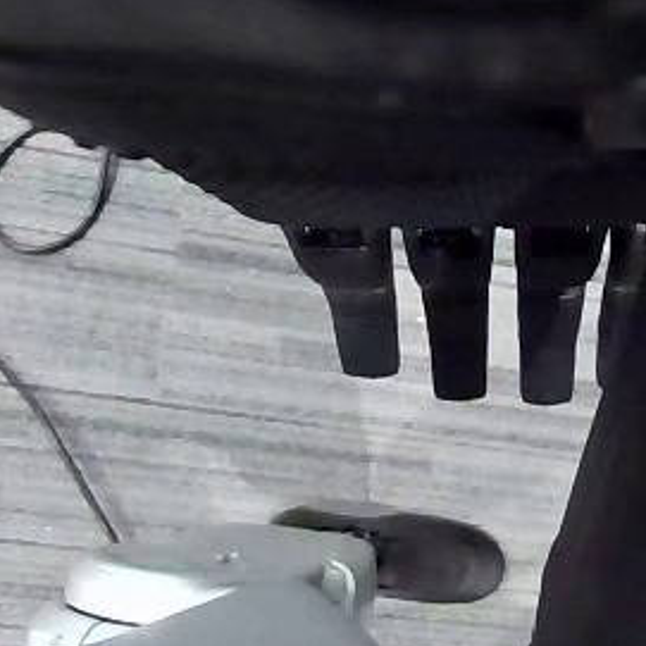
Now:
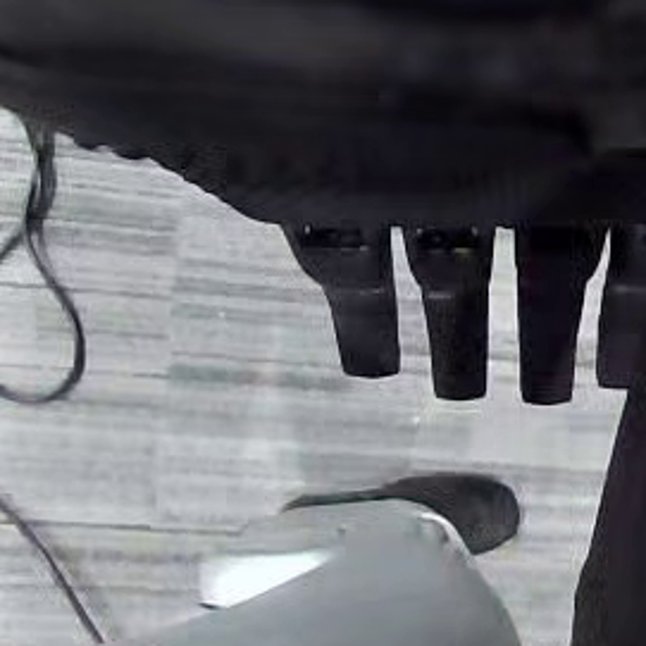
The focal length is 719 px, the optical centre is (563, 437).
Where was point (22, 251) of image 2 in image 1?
hidden
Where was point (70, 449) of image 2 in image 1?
[73, 316]
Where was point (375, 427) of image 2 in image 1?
hidden
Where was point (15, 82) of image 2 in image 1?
on the gripper
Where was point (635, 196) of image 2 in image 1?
on the gripper
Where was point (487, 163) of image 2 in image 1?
on the gripper
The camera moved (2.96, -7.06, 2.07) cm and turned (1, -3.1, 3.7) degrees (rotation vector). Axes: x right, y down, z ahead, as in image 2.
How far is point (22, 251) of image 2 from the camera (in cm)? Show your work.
Match in image 1: hidden, so can't triangulate
Estimated depth ≈ 57.7 cm
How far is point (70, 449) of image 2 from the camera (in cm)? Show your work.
Match in image 1: (73, 316)
Lens distortion: small
With the camera's turn undone = (73, 316) rotated by (-1, 3.1, -3.7) degrees = (123, 362)
Parallax in y = 362 − 449 = -87 px
Pixels from centre = 362 − 437 = -75 px
Depth = (focal length × move down − pixels from centre × move ahead) / parallax = (719 × (-7.06) − (-75) × 2.07) / (-87) = (-5076.14 − (-155.25)) / (-87) = -4920.89 / (-87) = 56.6 cm
